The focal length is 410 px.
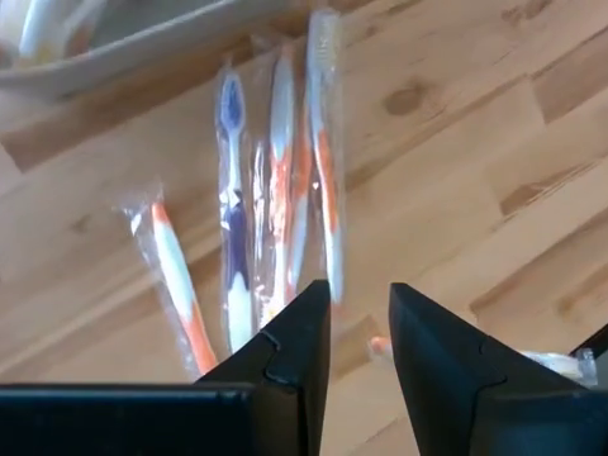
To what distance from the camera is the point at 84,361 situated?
0.240 m

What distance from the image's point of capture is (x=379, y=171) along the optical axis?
272mm

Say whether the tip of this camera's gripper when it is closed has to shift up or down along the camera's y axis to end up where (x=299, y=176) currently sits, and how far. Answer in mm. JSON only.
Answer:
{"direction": "up", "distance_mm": 52}

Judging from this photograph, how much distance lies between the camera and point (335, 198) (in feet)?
0.866

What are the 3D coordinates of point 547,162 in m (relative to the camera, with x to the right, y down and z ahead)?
(0.188, -0.050, 0.307)

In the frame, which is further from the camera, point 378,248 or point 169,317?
point 378,248

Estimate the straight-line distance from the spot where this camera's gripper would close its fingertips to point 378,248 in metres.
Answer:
0.174

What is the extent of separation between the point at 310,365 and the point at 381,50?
24.3 cm

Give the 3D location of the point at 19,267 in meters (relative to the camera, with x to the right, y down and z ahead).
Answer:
(-0.154, 0.022, 0.226)

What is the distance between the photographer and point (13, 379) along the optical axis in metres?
0.232

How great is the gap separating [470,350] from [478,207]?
0.253 m

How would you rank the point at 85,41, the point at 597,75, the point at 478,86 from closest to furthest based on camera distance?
the point at 85,41 < the point at 478,86 < the point at 597,75

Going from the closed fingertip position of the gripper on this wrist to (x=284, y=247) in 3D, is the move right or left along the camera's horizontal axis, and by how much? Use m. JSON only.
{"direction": "left", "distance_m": 0.026}

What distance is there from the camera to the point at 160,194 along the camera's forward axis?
0.787 ft

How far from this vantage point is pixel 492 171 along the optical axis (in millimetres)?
295

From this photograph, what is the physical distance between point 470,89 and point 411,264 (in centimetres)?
12.9

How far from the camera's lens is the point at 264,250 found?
10.12 inches

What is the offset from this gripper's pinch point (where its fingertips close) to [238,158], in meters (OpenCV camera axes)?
(-0.053, -0.061, 0.138)

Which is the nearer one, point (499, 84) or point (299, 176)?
point (299, 176)

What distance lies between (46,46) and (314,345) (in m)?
0.181

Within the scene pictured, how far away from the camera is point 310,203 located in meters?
0.263

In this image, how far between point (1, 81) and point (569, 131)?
14.14 inches

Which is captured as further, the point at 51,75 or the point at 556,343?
the point at 556,343

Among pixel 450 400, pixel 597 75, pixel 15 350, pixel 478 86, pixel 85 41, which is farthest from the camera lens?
pixel 597 75

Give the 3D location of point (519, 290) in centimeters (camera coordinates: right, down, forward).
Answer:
(16.9, 4.9, 31.3)

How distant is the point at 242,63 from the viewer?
242 mm

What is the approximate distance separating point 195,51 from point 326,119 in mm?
85
